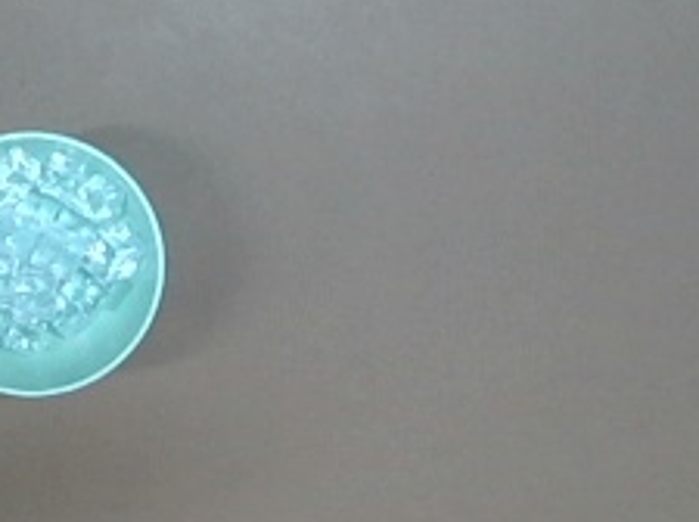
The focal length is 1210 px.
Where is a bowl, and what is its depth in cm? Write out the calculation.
Position in the image: (107, 340)
Edges: (31, 132), (31, 396)
Apparent size = 396 - 132 = 264 px
Real size ≈ 13.6 cm
Distance = focal length × real size / apparent size = 1210 × 13.6 / 264 = 62.3 cm
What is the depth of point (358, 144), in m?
0.66
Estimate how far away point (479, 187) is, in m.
0.66
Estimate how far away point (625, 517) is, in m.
0.69
